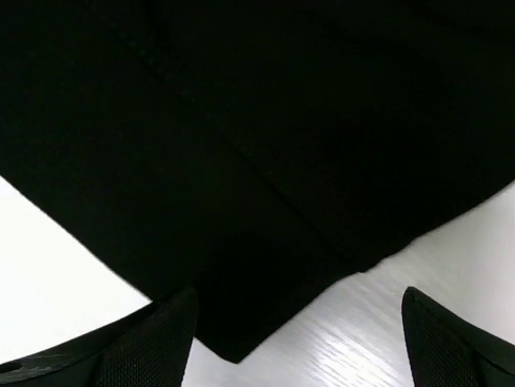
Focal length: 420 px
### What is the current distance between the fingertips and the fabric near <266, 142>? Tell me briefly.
The fingertips are 5.5 centimetres from the fabric near <266, 142>.

